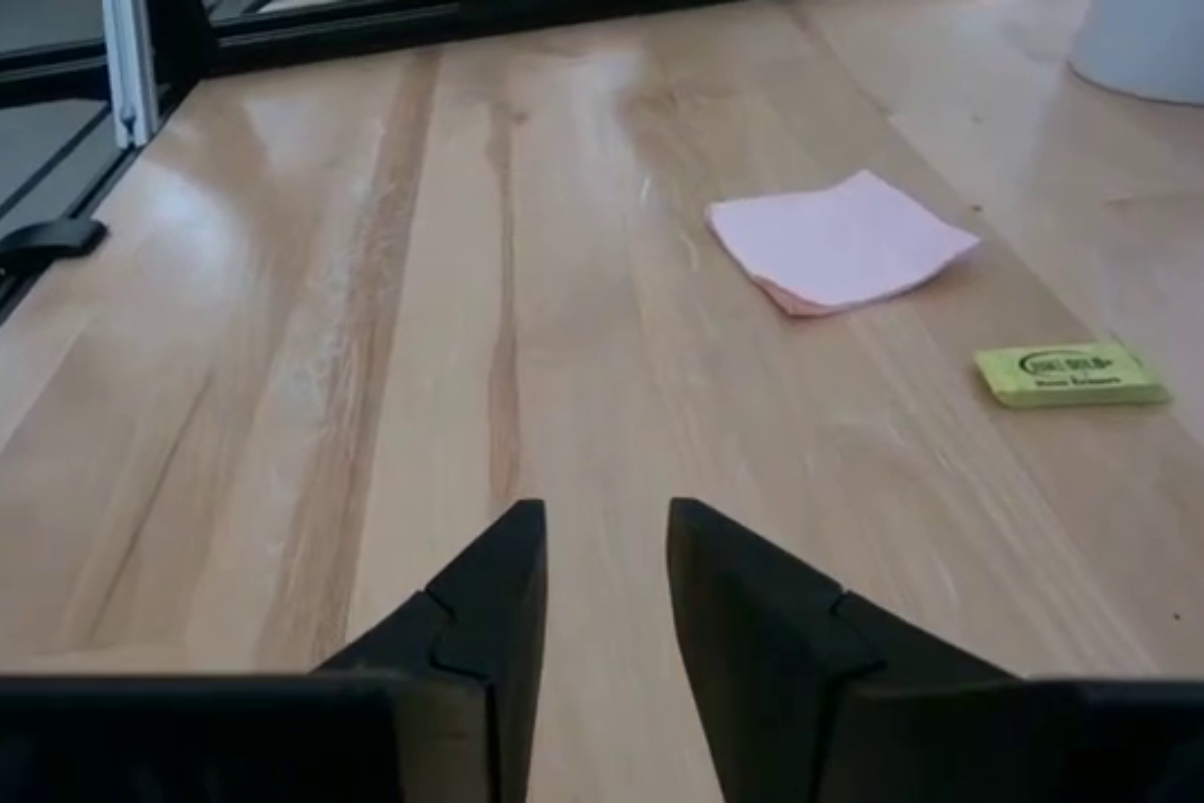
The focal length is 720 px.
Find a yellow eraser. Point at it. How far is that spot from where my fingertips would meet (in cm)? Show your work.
Where the fingertips would meet: at (603, 528), depth ≈ 10.9 cm
Yellow eraser: at (1093, 371), depth ≈ 21.2 cm
Forward = object depth - fingertip depth = 21.2 - 10.9 = 10.3 cm
Right of the fingertips ≈ 15.6 cm
Down from the fingertips ≈ -2.9 cm
Total distance = sqrt(forward^2 + right^2 + down^2) = sqrt(10.3^2 + 15.6^2 + (-2.9)^2) = 18.9 cm
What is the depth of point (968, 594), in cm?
17.4
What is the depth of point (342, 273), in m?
0.314
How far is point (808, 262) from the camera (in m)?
0.272
